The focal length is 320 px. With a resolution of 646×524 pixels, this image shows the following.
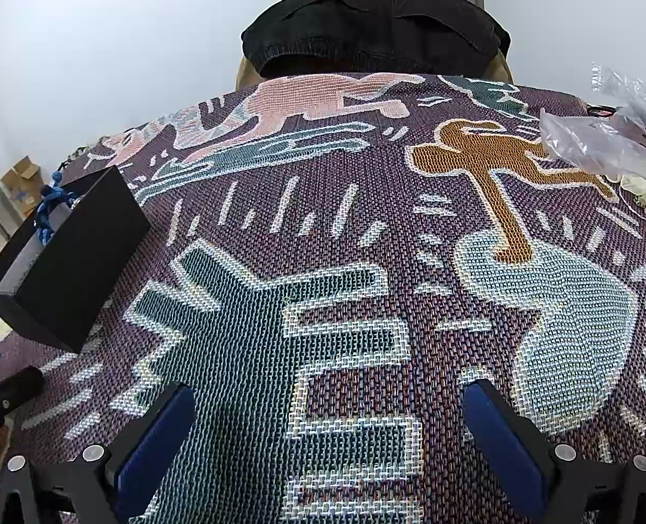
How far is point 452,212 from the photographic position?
181 mm

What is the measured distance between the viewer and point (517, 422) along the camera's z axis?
0.071 m

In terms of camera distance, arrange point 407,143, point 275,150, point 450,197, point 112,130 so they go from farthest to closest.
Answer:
1. point 112,130
2. point 275,150
3. point 407,143
4. point 450,197

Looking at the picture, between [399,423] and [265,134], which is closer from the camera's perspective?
[399,423]

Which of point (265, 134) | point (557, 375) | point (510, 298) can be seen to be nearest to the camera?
point (557, 375)

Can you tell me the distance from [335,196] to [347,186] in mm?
13

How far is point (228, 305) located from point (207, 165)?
7.12 inches

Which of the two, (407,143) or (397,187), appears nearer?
(397,187)

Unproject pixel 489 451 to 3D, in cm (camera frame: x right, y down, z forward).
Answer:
(5.2, 5.7, 7.7)

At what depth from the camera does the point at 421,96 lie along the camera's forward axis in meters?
0.327

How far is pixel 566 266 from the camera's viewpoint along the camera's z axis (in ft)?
0.453

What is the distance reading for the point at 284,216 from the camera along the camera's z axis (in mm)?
203

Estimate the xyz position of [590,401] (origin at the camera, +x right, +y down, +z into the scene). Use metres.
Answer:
(0.112, 0.055, 0.090)

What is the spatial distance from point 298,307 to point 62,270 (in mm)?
144

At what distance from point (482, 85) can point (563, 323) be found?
329 mm

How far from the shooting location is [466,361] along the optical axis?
11.7 centimetres

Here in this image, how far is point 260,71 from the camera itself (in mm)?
493

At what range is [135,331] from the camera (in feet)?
0.515

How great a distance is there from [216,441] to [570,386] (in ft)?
0.488

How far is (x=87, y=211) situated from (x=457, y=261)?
221 mm

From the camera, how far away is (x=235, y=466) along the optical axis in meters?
0.102

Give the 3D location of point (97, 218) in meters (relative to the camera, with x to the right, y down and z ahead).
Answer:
(-0.147, -0.032, 0.172)
